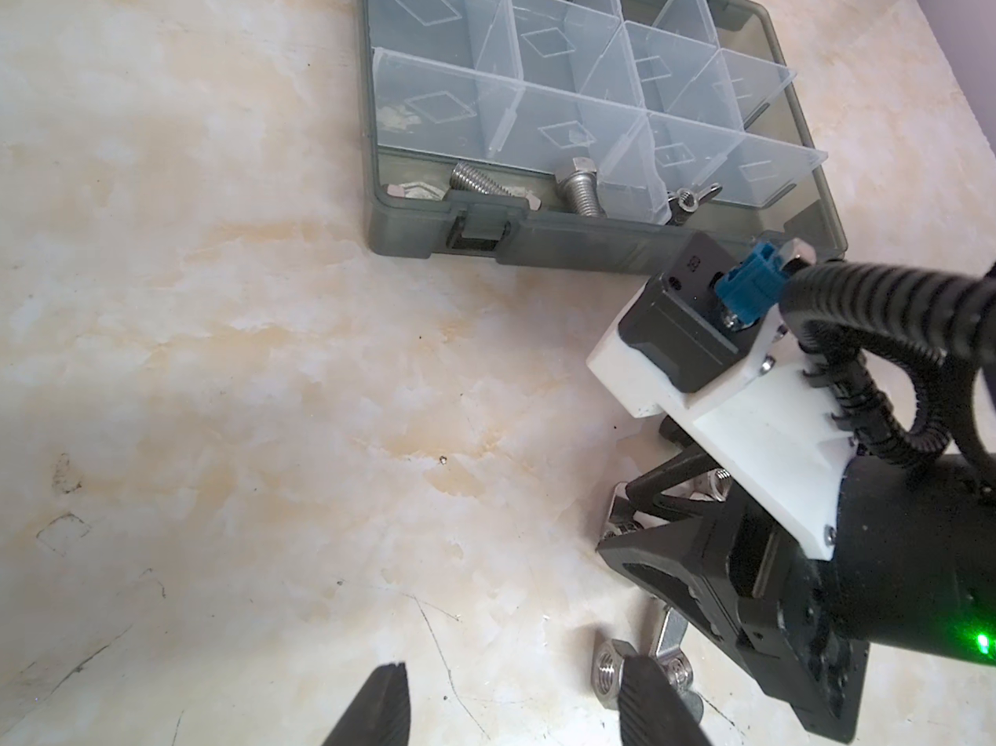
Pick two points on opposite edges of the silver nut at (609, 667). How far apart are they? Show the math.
Real span: about 2.8 cm
Endpoints: (598, 699), (619, 640)
Span in pixels = sqrt((619 - 598)^2 + (699 - 640)^2) = 63 px
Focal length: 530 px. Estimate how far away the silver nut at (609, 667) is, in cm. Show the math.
Depth = focal length * real span / span in pixels = 530 * 2.8 / 63 = 23.6 cm
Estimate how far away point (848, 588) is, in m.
0.160
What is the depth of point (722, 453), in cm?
15.8
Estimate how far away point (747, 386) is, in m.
0.149
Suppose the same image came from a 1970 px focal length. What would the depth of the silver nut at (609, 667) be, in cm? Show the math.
Depth = focal length * real span / span in pixels = 1970 * 2.8 / 63 = 87.6 cm
